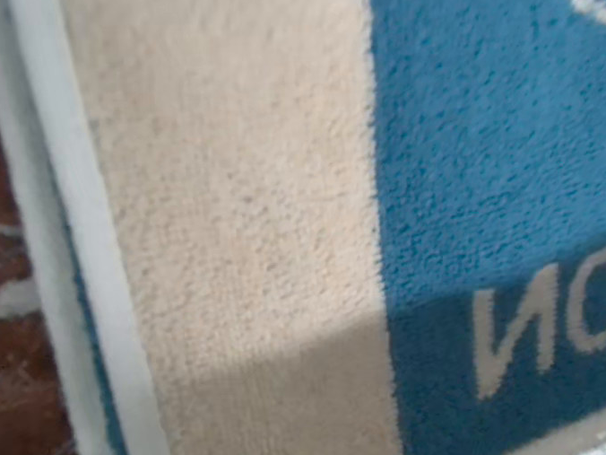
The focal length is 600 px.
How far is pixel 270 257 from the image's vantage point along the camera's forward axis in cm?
10.8

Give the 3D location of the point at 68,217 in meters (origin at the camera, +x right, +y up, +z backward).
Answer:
(-0.037, 0.001, -0.097)

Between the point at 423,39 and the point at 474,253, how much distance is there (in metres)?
0.04

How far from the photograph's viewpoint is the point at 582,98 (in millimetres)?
122

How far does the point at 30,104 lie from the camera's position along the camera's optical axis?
0.10 metres

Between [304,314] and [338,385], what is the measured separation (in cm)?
1.6

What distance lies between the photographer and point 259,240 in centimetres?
10.7

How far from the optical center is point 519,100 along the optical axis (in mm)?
117

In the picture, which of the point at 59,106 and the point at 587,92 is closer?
the point at 59,106

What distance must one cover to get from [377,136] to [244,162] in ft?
0.08

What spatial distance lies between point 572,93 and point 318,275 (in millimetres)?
62

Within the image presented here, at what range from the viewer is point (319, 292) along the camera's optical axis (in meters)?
0.11

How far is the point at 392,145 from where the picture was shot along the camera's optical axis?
111 millimetres

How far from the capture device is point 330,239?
0.11 meters

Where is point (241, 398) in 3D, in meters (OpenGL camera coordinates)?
(-0.011, -0.030, -0.112)

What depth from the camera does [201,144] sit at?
0.333 ft

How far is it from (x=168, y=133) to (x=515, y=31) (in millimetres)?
66

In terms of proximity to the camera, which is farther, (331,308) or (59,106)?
(331,308)

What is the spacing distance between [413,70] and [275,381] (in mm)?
59

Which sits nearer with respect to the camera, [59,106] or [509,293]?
[59,106]

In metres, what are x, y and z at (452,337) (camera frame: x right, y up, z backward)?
(0.031, -0.022, -0.124)
